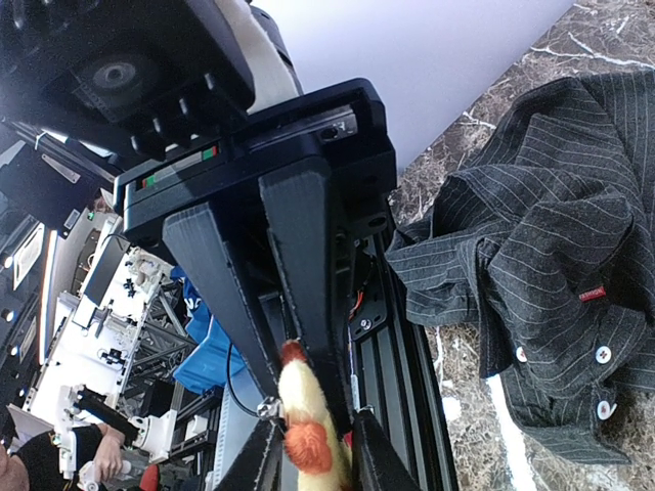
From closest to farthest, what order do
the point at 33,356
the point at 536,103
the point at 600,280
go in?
the point at 600,280
the point at 536,103
the point at 33,356

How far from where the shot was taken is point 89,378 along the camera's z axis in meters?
2.62

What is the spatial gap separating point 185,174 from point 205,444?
75.1 centimetres

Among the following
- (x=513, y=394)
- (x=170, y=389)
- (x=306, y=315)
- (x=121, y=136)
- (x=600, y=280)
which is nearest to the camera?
(x=121, y=136)

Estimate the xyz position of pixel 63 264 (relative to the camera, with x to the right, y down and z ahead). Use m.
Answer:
(-4.112, 0.296, 4.639)

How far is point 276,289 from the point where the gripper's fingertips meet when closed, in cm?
4.3

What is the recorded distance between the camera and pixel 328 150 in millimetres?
116

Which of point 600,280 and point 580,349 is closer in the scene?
point 580,349

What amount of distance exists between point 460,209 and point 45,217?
0.83 meters

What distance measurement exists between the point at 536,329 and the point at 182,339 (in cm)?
365.0

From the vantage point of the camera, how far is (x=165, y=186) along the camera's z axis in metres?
0.10

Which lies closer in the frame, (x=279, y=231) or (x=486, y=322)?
(x=279, y=231)

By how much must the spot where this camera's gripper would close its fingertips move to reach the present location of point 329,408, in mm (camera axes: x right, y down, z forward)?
(3, -5, 0)

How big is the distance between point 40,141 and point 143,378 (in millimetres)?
3183

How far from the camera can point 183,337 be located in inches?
134.19

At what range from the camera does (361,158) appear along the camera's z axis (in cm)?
11.6

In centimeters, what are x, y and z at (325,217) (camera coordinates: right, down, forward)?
(0.2, -0.8, 9.4)

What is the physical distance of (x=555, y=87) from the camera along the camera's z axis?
27.6 centimetres

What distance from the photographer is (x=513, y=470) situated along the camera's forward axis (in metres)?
0.21

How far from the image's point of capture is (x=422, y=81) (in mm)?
497

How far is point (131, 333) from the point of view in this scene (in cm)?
294.5

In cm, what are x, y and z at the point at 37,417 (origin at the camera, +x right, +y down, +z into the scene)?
(-234.9, 143.5, 202.6)

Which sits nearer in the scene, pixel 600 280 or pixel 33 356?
pixel 600 280

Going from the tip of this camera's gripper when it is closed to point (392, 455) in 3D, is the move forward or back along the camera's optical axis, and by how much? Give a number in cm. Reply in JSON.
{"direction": "back", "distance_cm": 2.6}

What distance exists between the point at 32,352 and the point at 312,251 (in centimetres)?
553.3

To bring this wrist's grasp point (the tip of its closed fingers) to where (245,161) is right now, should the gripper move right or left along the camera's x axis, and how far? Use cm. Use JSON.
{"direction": "left", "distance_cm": 2.2}

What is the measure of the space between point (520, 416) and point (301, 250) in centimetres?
23.8
